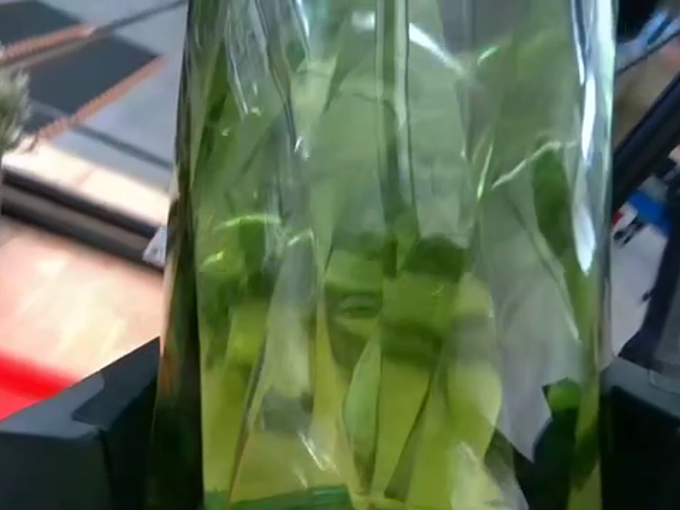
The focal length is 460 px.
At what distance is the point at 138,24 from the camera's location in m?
3.638

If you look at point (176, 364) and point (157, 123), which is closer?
point (176, 364)

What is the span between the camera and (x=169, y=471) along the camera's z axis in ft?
0.227

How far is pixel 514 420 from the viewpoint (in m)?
0.070

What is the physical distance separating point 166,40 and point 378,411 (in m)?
4.242

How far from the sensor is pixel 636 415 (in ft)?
0.216

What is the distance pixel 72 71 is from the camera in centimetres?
260.9

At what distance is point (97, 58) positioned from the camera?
284.8 cm

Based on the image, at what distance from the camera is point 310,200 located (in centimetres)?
7.3

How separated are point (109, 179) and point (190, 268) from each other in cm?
67.5

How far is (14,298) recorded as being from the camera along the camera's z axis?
0.447m

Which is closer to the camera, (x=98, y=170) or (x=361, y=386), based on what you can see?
(x=361, y=386)

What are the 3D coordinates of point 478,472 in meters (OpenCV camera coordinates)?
(0.021, 0.033, 0.069)

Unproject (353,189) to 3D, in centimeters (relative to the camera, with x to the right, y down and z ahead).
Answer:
(0.2, -1.0, 7.3)

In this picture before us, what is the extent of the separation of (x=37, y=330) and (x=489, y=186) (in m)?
0.489

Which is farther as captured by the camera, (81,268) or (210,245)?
(81,268)

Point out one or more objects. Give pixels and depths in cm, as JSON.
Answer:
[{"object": "cup", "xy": [393, 213], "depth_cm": 7.3}]

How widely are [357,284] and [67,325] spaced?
1.569 ft
